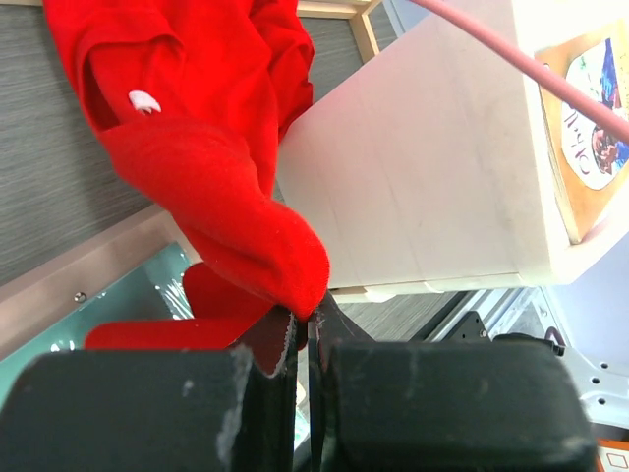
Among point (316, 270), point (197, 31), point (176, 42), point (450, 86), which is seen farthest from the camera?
point (197, 31)

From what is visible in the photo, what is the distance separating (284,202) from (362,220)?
0.12m

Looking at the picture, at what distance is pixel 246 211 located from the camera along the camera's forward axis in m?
0.13

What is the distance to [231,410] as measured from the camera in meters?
0.03

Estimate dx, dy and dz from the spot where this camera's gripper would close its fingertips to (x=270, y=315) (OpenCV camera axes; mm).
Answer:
(-9, 3, -43)

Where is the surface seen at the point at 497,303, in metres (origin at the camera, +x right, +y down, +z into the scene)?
(0.292, 0.104, 0.615)

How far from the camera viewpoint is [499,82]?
21.6 centimetres

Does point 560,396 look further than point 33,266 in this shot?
No

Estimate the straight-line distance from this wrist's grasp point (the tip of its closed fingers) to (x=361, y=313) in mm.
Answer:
325

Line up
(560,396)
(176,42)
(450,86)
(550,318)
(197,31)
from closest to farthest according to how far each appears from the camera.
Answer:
(560,396), (450,86), (176,42), (197,31), (550,318)

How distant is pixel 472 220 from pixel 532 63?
99 millimetres

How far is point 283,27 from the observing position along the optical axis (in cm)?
37.5

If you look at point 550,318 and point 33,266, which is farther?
point 550,318

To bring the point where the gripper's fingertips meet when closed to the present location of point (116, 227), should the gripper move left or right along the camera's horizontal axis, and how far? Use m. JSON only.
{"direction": "left", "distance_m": 0.164}

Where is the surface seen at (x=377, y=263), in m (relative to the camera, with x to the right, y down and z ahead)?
(0.055, 0.022, 0.342)

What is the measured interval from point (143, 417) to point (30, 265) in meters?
0.33

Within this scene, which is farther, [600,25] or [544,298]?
[544,298]

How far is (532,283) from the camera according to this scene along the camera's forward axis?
0.805 ft

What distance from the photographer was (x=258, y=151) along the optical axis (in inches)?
12.98

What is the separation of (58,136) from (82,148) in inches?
0.75

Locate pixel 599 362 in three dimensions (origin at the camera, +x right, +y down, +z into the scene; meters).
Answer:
(0.284, 0.124, 0.382)

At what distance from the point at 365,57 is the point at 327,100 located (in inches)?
9.81

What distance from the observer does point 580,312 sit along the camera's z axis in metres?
0.68

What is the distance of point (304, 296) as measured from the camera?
0.374 feet

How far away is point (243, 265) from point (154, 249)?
226 millimetres

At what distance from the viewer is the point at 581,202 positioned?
0.27 meters

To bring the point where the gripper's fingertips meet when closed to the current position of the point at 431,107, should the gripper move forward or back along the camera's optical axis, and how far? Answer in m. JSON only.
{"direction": "forward", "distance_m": 0.103}
